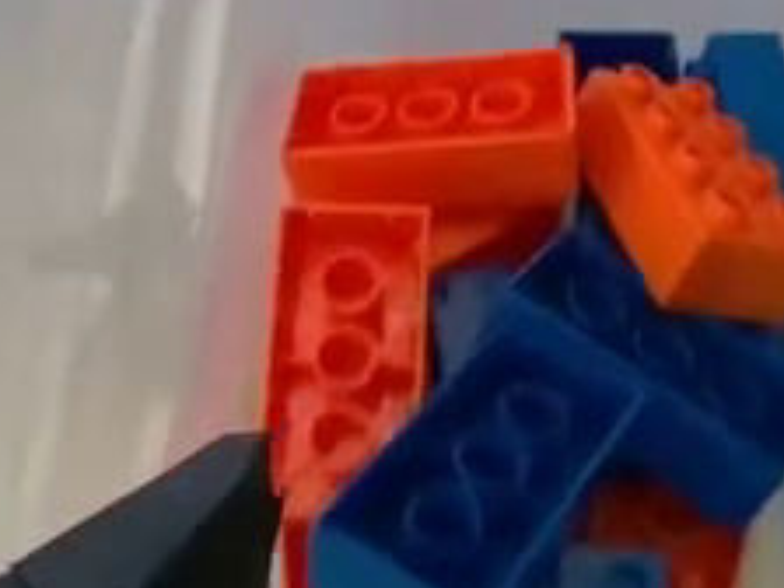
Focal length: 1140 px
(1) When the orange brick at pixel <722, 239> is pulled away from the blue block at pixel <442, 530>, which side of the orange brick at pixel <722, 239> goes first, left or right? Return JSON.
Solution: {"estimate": "right"}
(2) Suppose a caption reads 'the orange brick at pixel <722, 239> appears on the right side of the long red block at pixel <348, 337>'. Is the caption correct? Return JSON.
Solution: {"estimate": "yes"}
